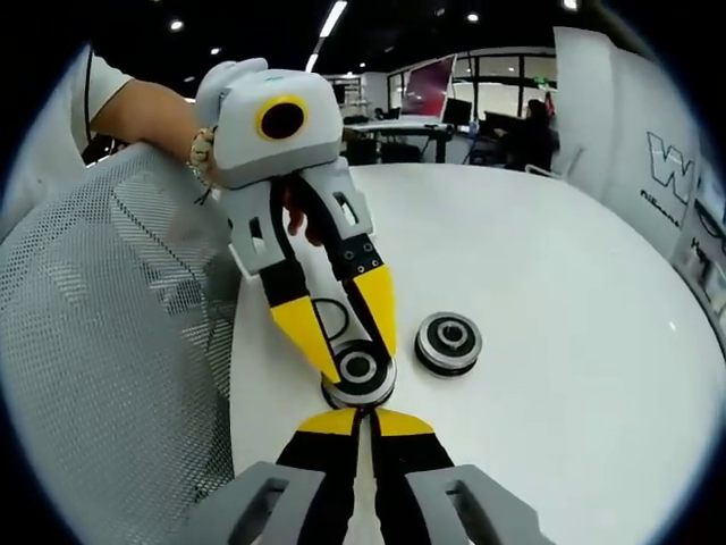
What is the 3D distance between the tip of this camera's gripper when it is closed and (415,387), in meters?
0.027

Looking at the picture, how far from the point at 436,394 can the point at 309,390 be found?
7.6 cm

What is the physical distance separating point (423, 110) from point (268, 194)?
699mm

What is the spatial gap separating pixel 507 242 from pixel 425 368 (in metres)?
0.211

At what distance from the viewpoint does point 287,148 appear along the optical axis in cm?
10.8

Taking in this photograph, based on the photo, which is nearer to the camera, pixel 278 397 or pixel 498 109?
pixel 278 397

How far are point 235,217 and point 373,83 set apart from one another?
557.6cm

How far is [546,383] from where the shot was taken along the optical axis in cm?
12.3

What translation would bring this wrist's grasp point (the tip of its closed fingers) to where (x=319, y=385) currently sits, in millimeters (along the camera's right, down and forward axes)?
(-32, -4, 10)

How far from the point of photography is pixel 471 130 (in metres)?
1.638

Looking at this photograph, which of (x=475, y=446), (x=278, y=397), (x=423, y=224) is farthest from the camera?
(x=423, y=224)

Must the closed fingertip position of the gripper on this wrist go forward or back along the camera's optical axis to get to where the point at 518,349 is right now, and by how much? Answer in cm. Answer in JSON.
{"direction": "forward", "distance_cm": 2.2}

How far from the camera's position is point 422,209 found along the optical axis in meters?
0.321

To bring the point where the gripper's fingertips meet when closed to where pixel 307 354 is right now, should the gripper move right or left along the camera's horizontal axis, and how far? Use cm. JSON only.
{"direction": "left", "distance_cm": 3.2}

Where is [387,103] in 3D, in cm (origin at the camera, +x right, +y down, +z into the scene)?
(45.4, -392.6, 394.9)

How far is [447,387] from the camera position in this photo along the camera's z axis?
0.131 m

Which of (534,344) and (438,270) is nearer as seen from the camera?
(534,344)

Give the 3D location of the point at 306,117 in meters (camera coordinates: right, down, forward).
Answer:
(-0.031, -0.090, 0.099)

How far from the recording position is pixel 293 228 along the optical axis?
0.675 feet

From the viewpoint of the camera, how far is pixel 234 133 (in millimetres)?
87

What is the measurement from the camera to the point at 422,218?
298mm

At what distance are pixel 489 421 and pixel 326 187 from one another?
0.560 feet

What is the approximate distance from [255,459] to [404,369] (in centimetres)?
10.5

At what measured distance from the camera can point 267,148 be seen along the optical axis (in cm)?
10.2

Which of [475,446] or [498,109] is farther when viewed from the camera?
[498,109]

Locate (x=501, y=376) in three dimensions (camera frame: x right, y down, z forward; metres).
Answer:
(0.089, 0.057, 0.132)

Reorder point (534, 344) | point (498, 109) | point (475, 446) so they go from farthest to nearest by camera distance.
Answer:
point (498, 109), point (534, 344), point (475, 446)
